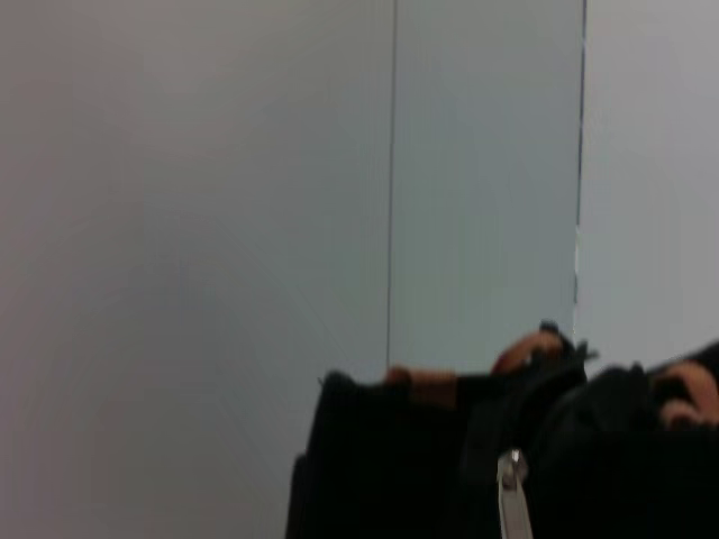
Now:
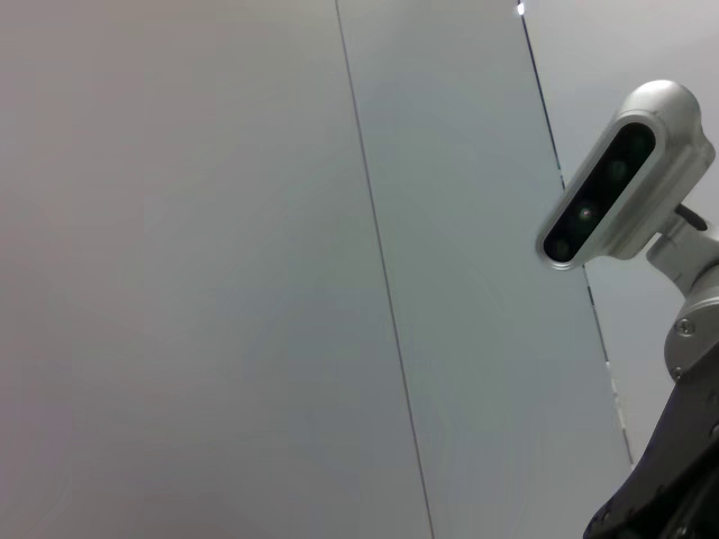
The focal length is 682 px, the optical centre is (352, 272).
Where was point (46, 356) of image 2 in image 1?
[102, 140]
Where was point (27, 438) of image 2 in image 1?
[78, 208]
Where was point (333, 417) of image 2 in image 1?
[336, 257]
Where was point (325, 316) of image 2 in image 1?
[346, 165]
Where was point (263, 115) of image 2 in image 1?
out of view
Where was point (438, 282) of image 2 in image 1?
[453, 160]
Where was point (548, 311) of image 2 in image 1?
[546, 211]
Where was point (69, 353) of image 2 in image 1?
[121, 141]
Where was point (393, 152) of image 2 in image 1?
[440, 22]
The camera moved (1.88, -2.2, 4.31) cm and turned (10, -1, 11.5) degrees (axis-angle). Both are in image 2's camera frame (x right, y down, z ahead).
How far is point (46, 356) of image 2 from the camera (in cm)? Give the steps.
Same point in image 1: (102, 140)
Lens distortion: small
Without the rotation = (102, 140) rotated by (-10, 1, -11.5) degrees = (109, 310)
Shift in x = 109 - 46 = 63 px
Pixels from centre = 109 - 352 = -243 px
Depth = (focal length * move right - pixels from centre * move ahead) / shift = (682 * 1.88 - (-243) * 4.31) / 63 = (1282.16 - (-1047.33)) / 63 = 2329.49 / 63 = 37.0 cm
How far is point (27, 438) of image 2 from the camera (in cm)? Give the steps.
Same point in image 1: (78, 208)
Lens distortion: small
Without the rotation = (78, 208) rotated by (-10, 1, -11.5) degrees = (95, 381)
Shift in x = 95 - 27 = 68 px
Pixels from centre = 95 - 352 = -257 px
Depth = (focal length * move right - pixels from centre * move ahead) / shift = (682 * 1.88 - (-257) * 4.31) / 68 = (1282.16 - (-1107.67)) / 68 = 2389.83 / 68 = 35.1 cm
